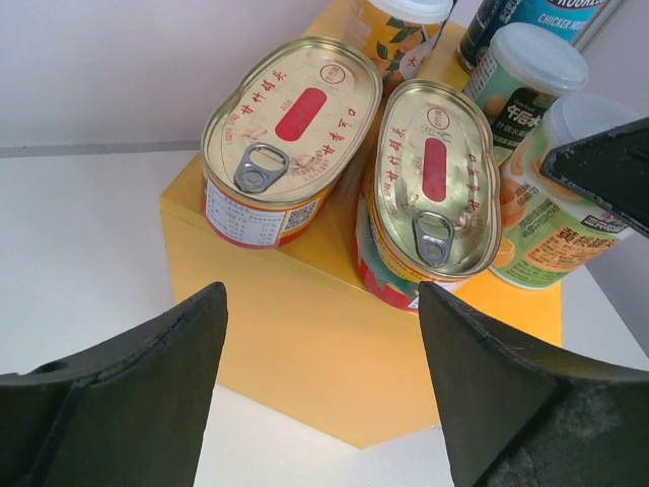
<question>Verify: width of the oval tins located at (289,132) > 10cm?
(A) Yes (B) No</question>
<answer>B</answer>
